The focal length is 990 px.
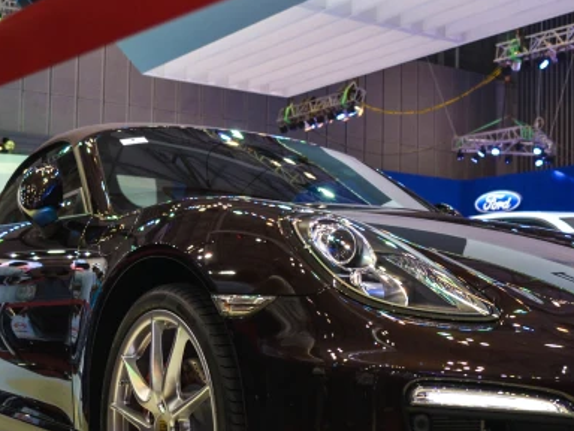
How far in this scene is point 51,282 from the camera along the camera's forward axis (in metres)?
2.87

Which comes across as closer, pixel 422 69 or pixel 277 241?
pixel 277 241

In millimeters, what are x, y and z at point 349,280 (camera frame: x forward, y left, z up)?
(2054, -129, -135)

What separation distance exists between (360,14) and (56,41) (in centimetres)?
1280

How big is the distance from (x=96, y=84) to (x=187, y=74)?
6.28 meters

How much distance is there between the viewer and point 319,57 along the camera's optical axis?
16049 mm

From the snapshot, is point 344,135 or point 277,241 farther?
point 344,135

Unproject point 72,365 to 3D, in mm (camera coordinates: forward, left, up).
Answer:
(2719, 577, -407)

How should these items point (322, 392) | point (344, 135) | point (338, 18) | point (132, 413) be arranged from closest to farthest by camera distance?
point (322, 392)
point (132, 413)
point (338, 18)
point (344, 135)

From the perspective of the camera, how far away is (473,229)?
8.98 feet

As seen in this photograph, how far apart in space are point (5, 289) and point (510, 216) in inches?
138

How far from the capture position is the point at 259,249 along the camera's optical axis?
216cm

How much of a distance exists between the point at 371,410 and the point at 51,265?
131 cm

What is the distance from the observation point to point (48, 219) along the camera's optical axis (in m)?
2.97

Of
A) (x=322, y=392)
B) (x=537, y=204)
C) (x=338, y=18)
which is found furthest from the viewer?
(x=537, y=204)

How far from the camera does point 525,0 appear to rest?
491 inches

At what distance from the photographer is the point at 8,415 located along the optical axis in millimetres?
3161

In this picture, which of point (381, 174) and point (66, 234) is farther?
point (381, 174)

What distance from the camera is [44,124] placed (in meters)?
22.7

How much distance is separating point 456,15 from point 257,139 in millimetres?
10518

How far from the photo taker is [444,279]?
213 cm

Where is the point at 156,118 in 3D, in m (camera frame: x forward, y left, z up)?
(23.59, 3.02, 2.23)

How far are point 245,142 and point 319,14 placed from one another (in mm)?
10348
